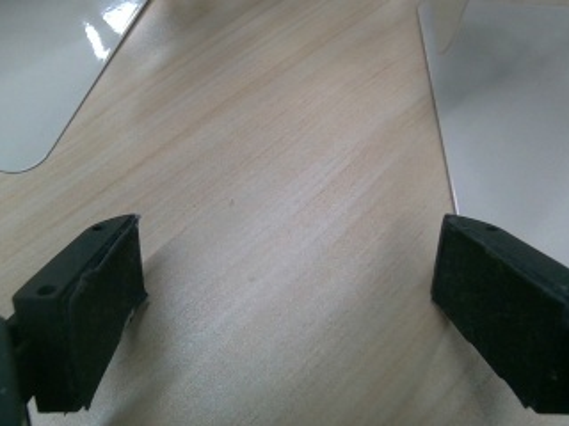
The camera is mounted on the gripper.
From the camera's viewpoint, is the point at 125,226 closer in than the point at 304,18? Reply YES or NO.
YES

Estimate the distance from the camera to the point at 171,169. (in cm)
12.4

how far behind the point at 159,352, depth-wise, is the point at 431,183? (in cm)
3.2

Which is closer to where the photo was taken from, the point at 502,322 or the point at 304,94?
point at 502,322

